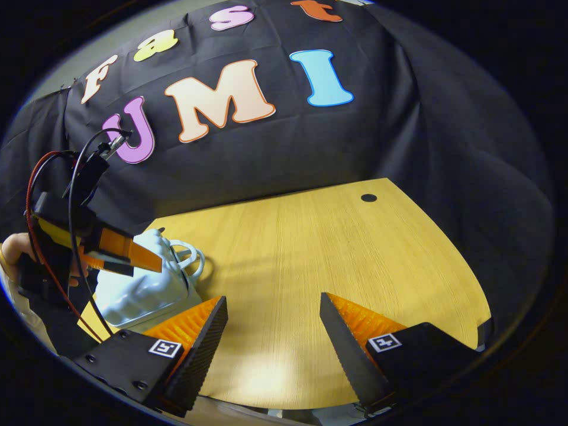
range to the spot at pixel <347, 310>	0.111 metres.
range to the spot at pixel <234, 281>	0.407 metres.
range to the spot at pixel <110, 175>	0.658 metres.
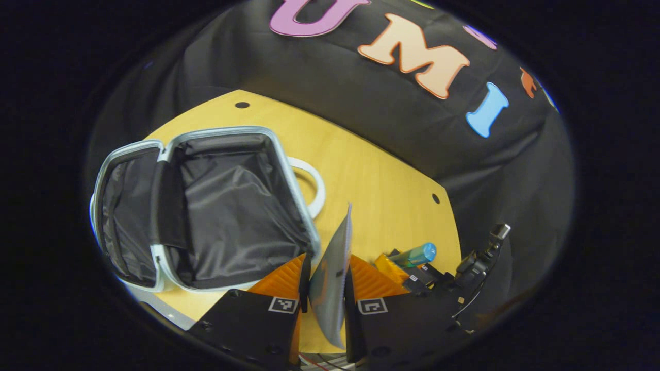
range to the spot at pixel <276, 113>	0.476 metres.
range to the spot at pixel <227, 272>	0.171 metres.
range to the spot at pixel <424, 260>	0.195 metres.
